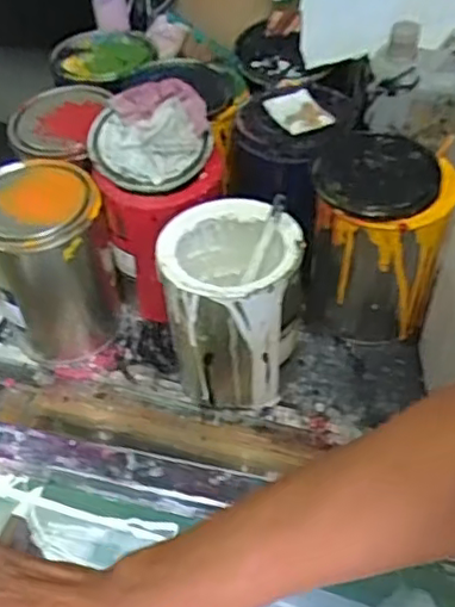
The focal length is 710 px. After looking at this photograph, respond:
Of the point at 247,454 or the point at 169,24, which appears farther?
the point at 169,24

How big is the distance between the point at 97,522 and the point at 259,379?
0.571 feet

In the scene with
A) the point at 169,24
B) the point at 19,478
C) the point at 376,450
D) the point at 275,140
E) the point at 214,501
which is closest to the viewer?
the point at 376,450

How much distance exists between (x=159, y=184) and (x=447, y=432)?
34.8cm

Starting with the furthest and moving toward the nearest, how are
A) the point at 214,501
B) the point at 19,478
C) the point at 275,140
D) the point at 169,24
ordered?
the point at 169,24
the point at 275,140
the point at 19,478
the point at 214,501

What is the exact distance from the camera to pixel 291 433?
59.4cm

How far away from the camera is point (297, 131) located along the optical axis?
0.64 m

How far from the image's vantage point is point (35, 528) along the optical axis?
0.53 m

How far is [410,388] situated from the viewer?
0.62 m

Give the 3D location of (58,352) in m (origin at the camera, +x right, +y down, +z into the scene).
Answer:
(-0.158, 0.046, 0.655)

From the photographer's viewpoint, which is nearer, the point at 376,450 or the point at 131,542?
the point at 376,450

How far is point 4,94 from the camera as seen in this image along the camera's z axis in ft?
3.69

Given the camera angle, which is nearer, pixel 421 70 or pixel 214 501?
pixel 214 501

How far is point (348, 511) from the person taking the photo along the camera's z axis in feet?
1.17

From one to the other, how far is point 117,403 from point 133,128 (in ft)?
0.77

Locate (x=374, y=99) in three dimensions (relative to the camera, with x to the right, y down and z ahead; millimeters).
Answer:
(120, -164, 611)

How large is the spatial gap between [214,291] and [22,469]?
21.0 cm

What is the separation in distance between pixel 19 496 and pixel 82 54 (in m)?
0.44

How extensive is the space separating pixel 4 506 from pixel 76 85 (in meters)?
0.40

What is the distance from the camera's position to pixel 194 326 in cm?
54.4

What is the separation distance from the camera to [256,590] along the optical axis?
14.32 inches

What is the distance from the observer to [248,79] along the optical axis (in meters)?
0.71

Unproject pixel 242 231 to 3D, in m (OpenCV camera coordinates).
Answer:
(0.012, -0.057, 0.590)
